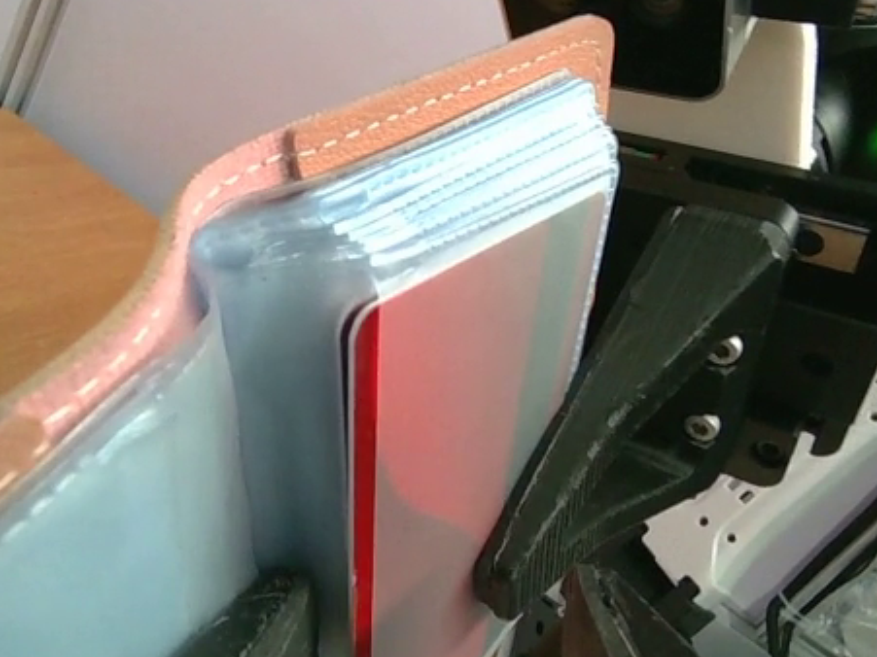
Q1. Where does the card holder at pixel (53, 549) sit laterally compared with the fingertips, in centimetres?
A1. left by 3.0 cm

